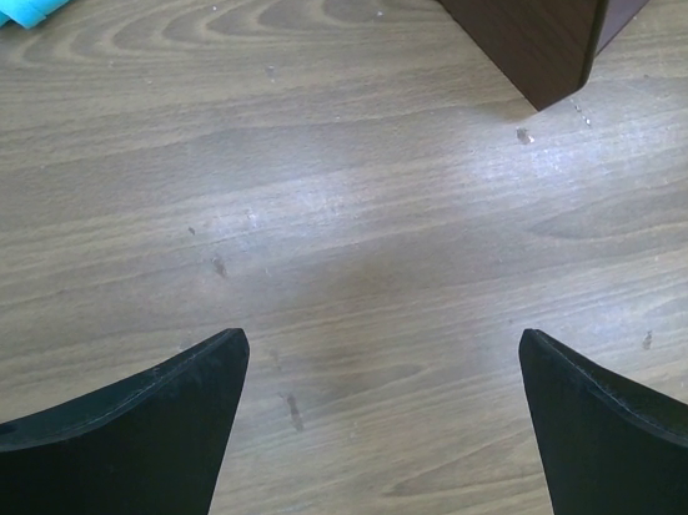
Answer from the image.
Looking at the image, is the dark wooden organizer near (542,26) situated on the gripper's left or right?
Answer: right
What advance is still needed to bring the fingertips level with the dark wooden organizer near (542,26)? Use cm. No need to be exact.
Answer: 16
